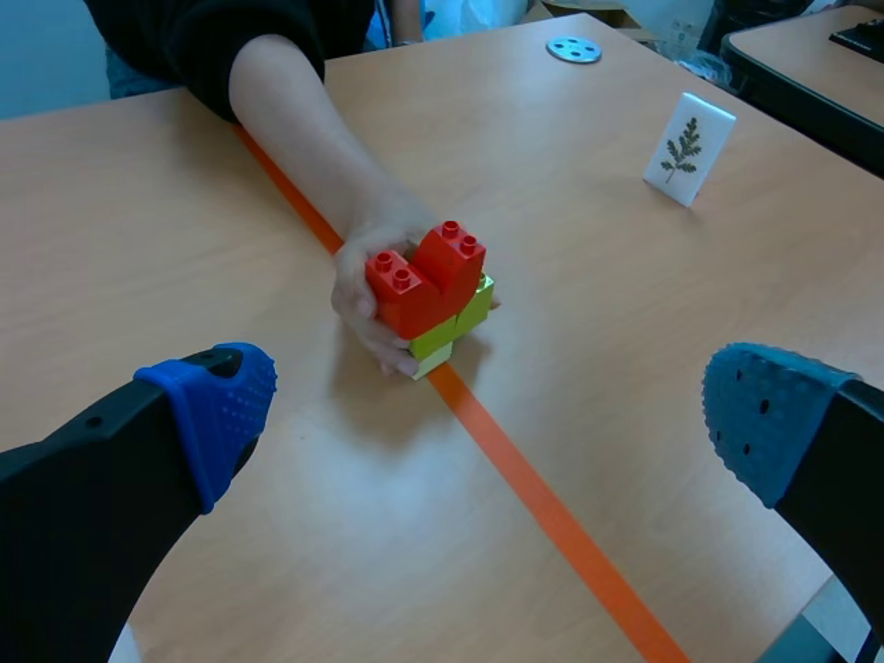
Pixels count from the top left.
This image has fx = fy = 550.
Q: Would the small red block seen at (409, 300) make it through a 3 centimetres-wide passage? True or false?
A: False.
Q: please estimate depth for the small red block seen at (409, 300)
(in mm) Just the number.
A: 303
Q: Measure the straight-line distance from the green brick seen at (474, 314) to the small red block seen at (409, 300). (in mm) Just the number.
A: 76
